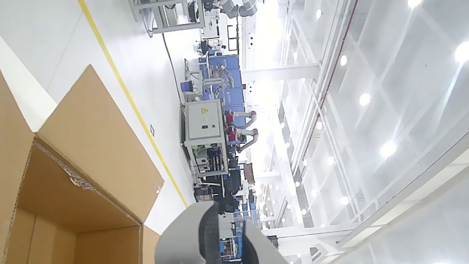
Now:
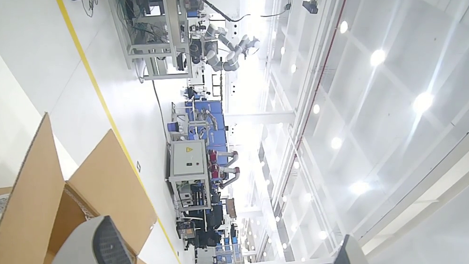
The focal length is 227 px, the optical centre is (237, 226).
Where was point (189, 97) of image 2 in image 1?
[203, 52]
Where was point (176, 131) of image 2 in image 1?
[190, 91]
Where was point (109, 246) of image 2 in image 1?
moved
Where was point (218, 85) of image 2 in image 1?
[235, 38]
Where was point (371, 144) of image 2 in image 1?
[404, 100]
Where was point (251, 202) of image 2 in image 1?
[270, 166]
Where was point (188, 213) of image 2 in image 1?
[206, 179]
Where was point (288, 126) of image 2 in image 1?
[311, 81]
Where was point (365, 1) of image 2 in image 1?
out of view
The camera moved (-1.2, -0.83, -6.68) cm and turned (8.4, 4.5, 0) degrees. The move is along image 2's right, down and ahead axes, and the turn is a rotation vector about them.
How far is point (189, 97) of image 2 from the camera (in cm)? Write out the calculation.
In image 1: (203, 52)
Lens distortion: too large to triangulate
Estimated depth ≈ 615.8 cm
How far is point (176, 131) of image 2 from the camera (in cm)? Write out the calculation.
In image 1: (190, 91)
Lens distortion: small
With the camera's turn undone = (190, 91) rotated by (-8.4, -4.5, 0) degrees = (175, 131)
Disparity in x = 175 − 176 = -1 px, too small to triangulate
Estimated depth ≈ 529.5 cm
